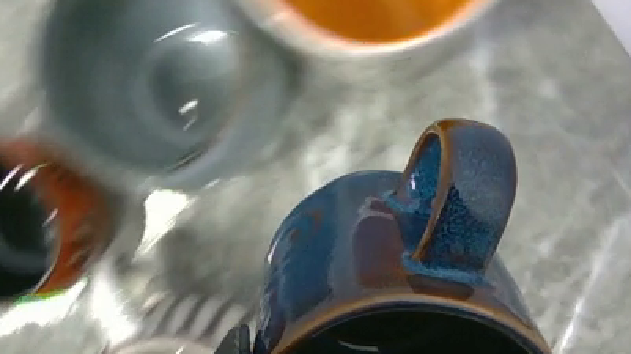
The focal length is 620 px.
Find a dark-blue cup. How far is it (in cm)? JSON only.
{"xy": [391, 298], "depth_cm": 11.1}
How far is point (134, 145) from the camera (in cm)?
28.7
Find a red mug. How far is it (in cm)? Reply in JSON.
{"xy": [10, 224], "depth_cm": 31.8}
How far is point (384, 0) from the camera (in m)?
0.283
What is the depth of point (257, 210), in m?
0.315
